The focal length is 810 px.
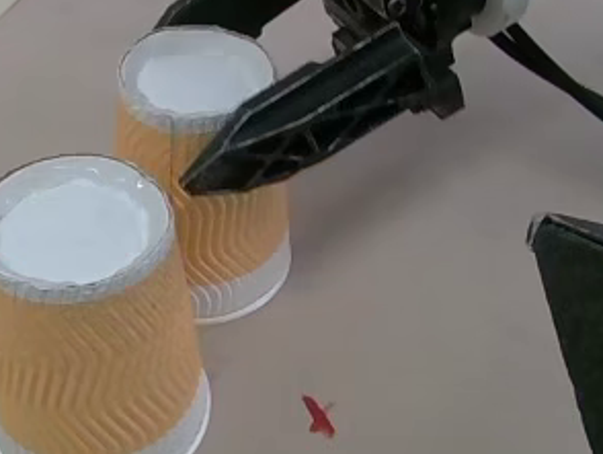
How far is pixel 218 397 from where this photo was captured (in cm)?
26.9

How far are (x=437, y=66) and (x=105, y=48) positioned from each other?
0.217 meters

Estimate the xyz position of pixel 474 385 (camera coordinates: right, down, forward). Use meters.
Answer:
(0.056, 0.052, 0.281)

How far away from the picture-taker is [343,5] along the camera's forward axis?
10.98 inches

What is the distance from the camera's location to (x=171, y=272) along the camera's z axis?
0.683ft

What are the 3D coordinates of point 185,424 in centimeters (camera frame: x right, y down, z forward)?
(-3.5, 5.9, 24.3)

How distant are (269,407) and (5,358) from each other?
9.5cm

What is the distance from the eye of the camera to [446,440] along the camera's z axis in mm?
265

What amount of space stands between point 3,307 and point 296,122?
9.8cm

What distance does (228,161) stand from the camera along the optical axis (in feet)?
0.774

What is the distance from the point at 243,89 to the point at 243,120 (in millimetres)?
14

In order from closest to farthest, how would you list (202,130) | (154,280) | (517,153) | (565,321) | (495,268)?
1. (565,321)
2. (154,280)
3. (202,130)
4. (495,268)
5. (517,153)

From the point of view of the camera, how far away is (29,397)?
20.9 cm

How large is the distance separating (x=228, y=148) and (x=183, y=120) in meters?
0.016

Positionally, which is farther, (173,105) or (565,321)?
(173,105)

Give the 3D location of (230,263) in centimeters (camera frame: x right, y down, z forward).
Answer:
(-2.4, 1.2, 27.4)

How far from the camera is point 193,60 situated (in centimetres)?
25.3

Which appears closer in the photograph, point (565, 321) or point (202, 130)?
point (565, 321)

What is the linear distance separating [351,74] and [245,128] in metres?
0.036

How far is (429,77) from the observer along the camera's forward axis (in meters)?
0.258

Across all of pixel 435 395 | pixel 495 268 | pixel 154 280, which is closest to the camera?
pixel 154 280

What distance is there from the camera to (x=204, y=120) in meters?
0.237

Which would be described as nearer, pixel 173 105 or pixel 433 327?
pixel 173 105
